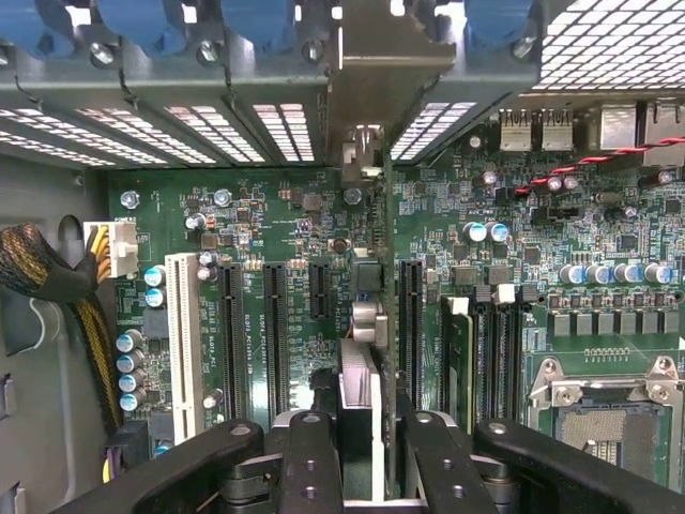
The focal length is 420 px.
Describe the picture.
A black gripper reaches over a green circuit board with slots, capacitors and a metal-framed socket, with vented metal panels above and bundled cables on the left.
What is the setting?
Inside an open computer case
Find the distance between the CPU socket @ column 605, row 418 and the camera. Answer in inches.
7.8
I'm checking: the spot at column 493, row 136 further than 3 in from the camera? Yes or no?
yes
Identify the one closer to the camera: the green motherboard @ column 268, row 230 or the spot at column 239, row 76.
spot at column 239, row 76
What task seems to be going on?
A gripper seems to be handling a part held upright while working inside a computer.
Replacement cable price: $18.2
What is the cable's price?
$18.2
